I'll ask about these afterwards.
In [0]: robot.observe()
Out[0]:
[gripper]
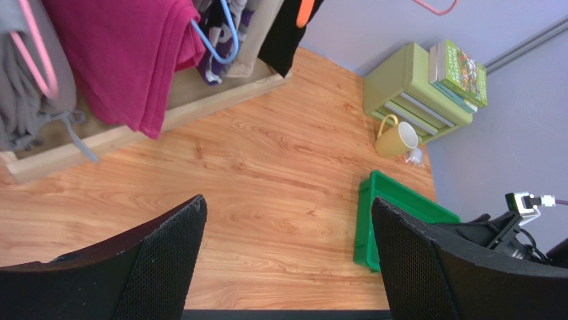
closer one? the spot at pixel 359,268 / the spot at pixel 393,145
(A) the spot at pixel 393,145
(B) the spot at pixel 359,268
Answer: B
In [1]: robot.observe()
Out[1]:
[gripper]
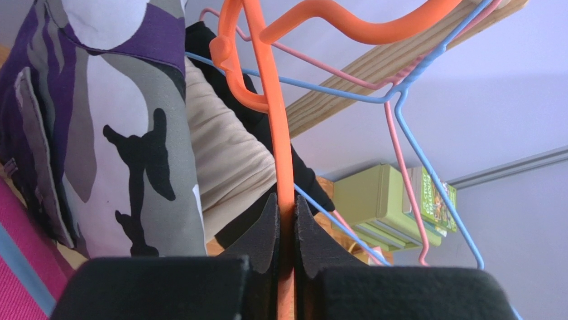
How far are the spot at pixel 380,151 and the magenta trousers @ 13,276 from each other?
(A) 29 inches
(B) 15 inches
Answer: A
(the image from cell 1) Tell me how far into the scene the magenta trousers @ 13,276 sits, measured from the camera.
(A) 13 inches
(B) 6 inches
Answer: B
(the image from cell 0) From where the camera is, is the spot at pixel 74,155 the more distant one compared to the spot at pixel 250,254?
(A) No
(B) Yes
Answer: A
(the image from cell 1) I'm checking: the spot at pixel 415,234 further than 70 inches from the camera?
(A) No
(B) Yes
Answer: A
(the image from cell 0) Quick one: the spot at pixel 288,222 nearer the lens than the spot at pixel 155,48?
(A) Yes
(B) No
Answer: B
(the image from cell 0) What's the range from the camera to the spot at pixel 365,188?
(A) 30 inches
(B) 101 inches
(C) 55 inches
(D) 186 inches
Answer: A
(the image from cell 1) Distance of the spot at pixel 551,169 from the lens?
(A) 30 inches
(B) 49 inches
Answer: A
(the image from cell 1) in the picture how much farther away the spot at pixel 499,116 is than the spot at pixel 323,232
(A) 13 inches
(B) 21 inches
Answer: B
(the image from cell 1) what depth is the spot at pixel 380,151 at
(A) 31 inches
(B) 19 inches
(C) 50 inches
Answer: A
